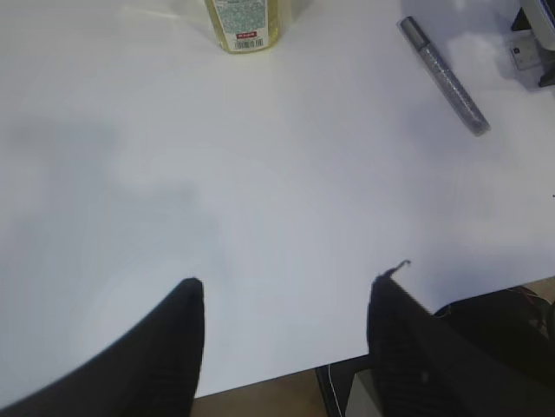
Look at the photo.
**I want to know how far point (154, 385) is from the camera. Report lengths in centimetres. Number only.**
7.9

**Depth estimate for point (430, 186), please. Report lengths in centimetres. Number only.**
39.1

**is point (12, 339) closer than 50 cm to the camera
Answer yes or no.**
yes

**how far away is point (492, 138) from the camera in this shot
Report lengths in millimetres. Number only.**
396

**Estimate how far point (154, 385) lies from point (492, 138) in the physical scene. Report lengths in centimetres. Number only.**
39.6

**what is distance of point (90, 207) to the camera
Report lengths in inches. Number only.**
15.4

